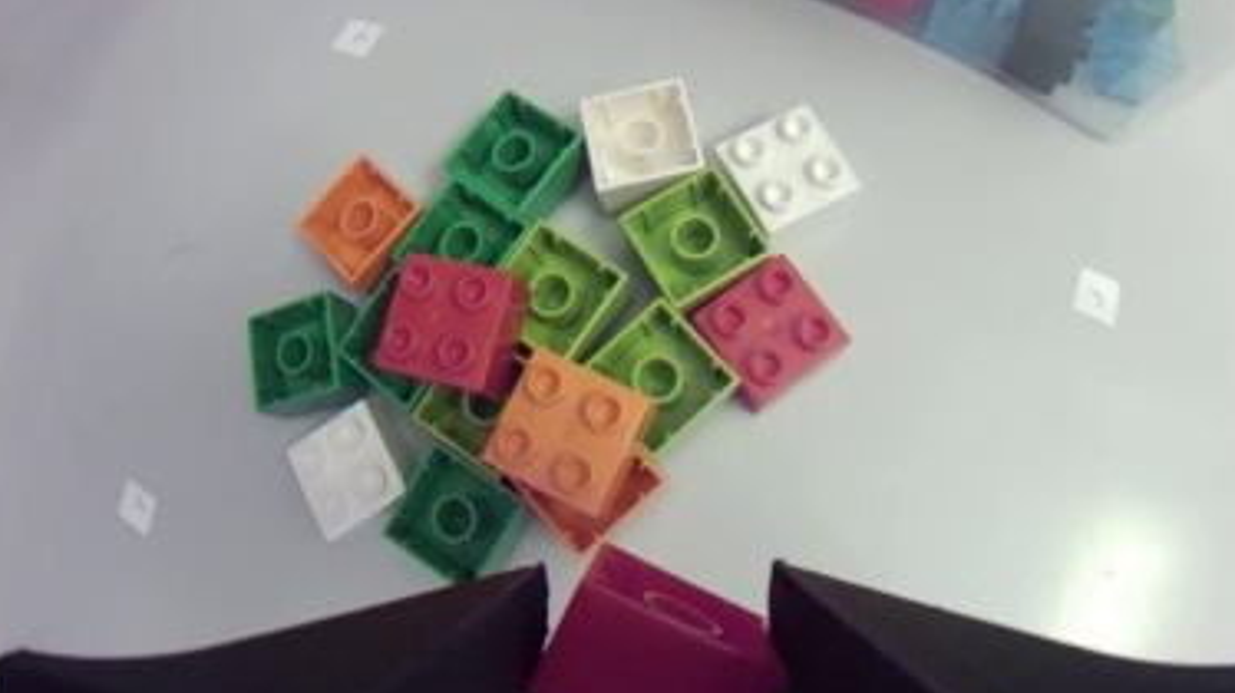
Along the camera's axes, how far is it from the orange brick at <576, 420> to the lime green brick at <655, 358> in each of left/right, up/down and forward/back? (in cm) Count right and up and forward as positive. [1.8, 1.6, 2.0]
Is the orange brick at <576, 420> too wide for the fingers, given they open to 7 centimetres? Nope.
